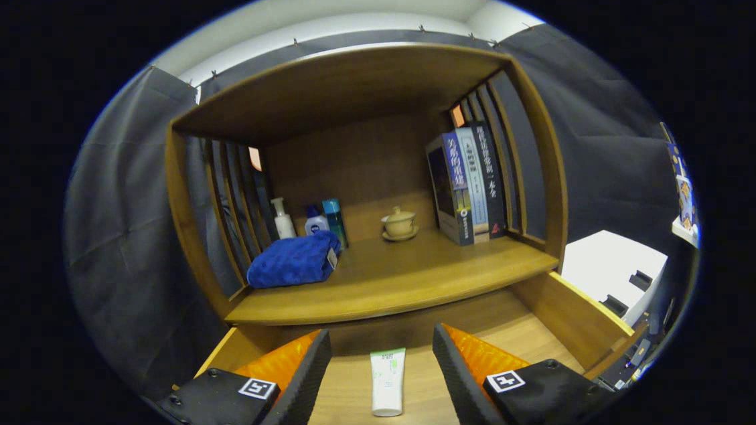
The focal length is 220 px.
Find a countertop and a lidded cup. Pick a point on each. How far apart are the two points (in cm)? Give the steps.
Countertop: pixel (407, 278), depth: about 34.2 cm
Lidded cup: pixel (400, 223), depth: about 52.3 cm
Gap across the image: about 11.8 cm
Depth gap = 52.3 - 34.2 = 18.1 cm
Straight-line distance = sqrt(gap across the image^2 + depth gap^2) = sqrt(11.8^2 + 18.1^2) = 21.6 cm
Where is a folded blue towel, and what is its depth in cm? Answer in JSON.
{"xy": [294, 260], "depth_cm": 38.5}
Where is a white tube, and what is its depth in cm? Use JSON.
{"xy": [388, 382], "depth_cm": 26.2}
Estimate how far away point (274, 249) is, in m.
0.46
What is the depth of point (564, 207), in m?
0.23
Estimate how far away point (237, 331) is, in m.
0.28
